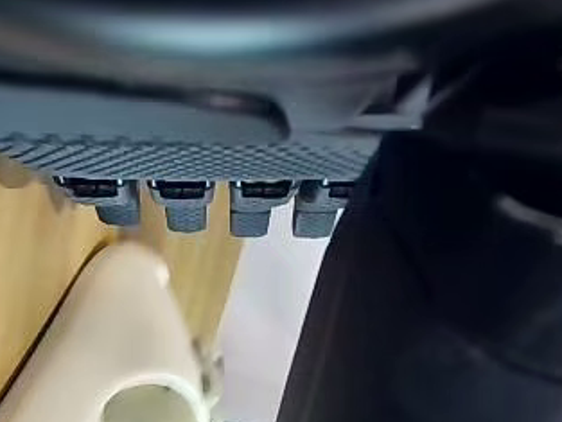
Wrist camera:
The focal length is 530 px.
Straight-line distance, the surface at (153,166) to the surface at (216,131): 22 millimeters.
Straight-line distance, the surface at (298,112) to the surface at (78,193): 63 millimeters.
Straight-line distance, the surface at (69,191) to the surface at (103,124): 41 millimeters.
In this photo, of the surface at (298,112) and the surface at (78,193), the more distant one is the surface at (78,193).
